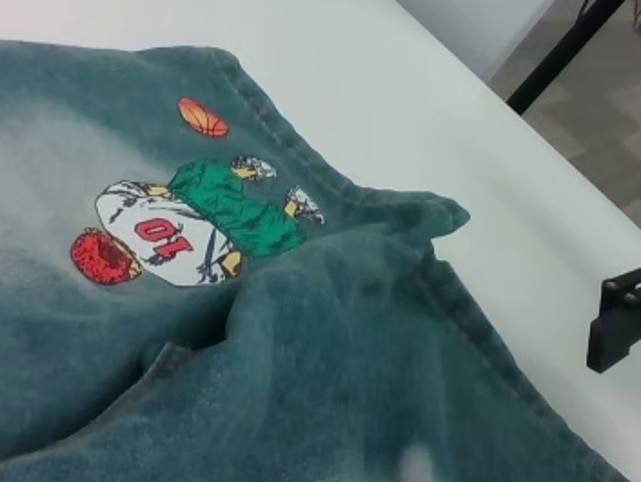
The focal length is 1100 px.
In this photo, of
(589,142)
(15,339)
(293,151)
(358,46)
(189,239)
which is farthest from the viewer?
(589,142)

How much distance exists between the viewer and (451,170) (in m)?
0.690

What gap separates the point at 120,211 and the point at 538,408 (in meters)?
0.215

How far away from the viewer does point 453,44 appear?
3.035 feet

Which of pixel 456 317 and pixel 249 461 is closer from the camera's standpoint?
pixel 249 461

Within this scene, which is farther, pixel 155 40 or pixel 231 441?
pixel 155 40

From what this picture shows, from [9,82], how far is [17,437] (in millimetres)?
193

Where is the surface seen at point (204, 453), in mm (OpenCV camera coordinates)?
(-36, 66, 350)

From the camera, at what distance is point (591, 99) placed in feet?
10.746

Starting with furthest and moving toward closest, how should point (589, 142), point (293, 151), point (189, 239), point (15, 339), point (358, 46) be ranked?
1. point (589, 142)
2. point (358, 46)
3. point (293, 151)
4. point (189, 239)
5. point (15, 339)

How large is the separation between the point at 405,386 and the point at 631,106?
3.212 metres

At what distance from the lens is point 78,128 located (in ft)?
1.545

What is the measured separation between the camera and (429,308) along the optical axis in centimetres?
52.1

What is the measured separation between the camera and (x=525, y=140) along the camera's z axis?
0.825m

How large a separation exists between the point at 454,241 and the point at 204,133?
0.531 ft

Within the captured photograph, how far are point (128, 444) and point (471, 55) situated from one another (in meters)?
0.660

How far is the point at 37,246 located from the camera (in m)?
0.398

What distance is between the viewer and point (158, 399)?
0.345m

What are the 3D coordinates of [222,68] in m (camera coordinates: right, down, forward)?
(-0.052, -0.092, 0.591)

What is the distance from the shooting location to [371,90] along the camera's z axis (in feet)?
2.329

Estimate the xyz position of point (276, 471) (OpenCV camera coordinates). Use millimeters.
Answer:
(-14, 77, 376)

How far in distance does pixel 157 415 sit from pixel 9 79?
0.192 m
